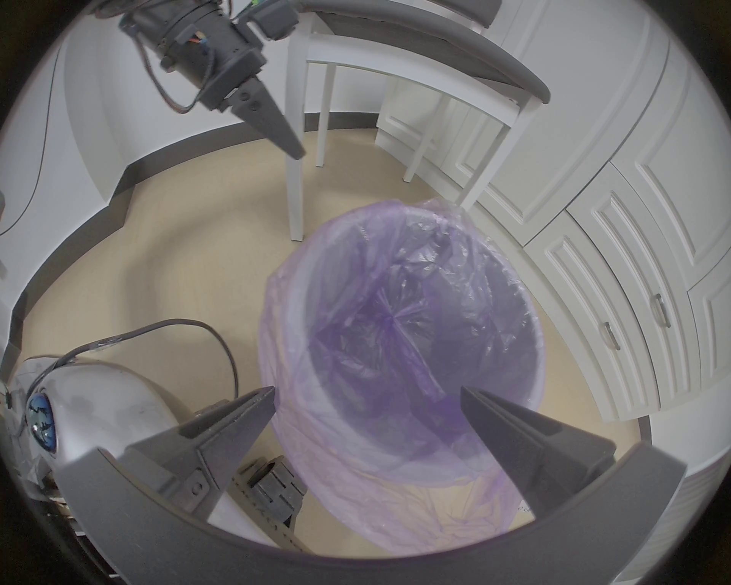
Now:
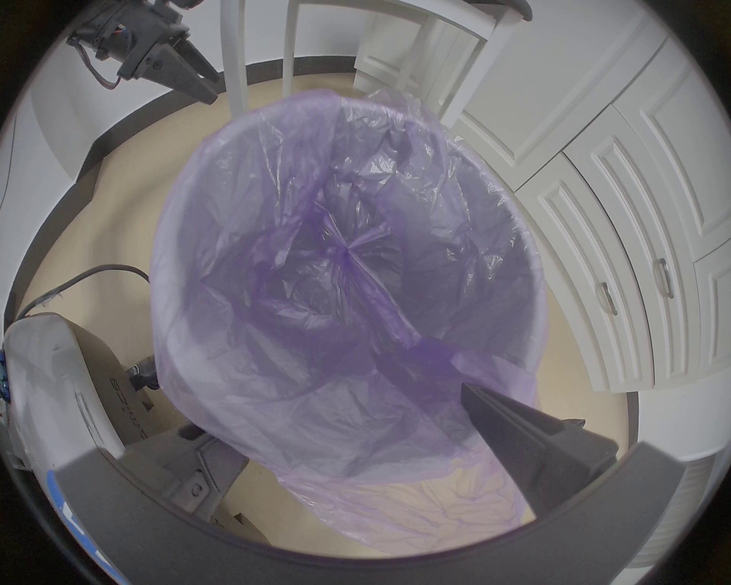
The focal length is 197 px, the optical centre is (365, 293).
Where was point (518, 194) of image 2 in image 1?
[526, 249]
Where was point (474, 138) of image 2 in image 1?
[487, 199]
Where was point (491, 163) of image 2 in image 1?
[502, 221]
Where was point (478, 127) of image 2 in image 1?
[490, 189]
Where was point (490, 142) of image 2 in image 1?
[501, 203]
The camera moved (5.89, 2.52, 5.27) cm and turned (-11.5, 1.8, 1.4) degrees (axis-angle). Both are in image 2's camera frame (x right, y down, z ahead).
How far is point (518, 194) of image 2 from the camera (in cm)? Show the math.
In image 1: (526, 249)
Lens distortion: too large to triangulate
Depth ≈ 43.1 cm
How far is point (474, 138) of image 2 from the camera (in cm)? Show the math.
In image 1: (487, 199)
Lens distortion: too large to triangulate
Depth ≈ 43.2 cm
